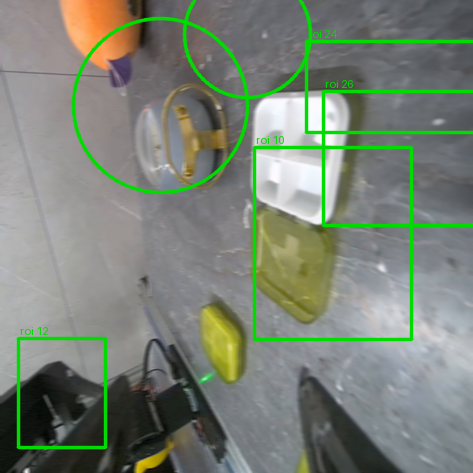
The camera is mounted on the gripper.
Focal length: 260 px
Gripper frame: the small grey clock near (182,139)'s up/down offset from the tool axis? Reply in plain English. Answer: Approximately 2.2 in up.
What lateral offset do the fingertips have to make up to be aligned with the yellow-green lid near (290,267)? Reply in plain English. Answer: Roughly 2.0 in right for the yellow-green lid near (290,267).
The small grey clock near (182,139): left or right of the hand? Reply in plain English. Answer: Confirmed: left.
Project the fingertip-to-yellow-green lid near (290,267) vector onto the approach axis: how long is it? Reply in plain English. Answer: 4.0 in or so.
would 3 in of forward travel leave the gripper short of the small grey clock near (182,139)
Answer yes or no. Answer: yes
